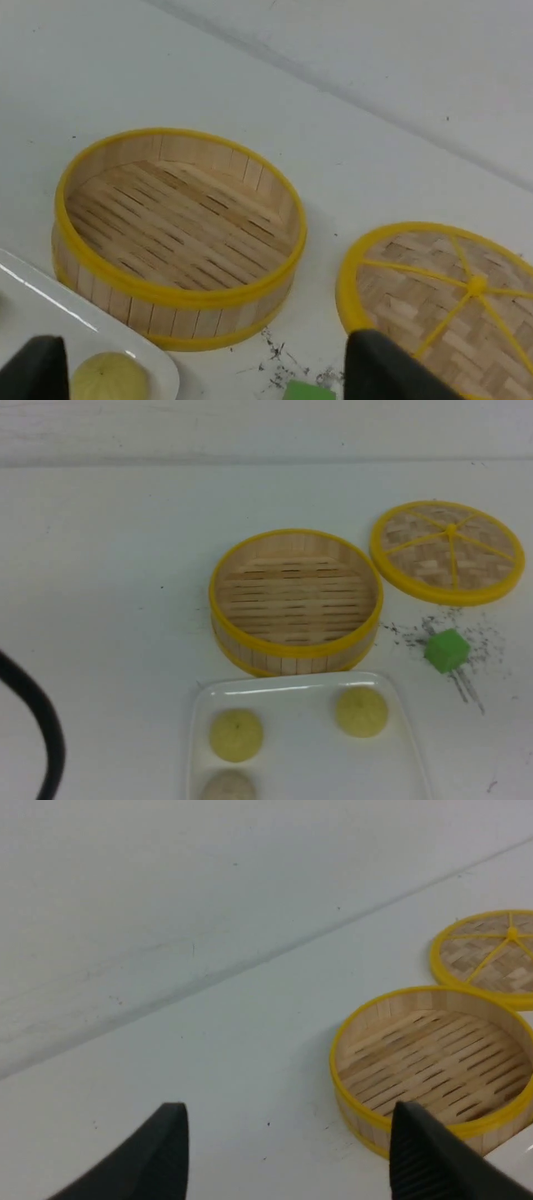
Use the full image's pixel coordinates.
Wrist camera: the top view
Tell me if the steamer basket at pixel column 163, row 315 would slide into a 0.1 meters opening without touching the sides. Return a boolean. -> false
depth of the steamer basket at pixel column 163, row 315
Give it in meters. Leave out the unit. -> 0.546
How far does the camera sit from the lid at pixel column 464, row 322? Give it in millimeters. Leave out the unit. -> 592
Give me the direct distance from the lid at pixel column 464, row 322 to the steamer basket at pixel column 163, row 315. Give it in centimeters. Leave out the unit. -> 25.7
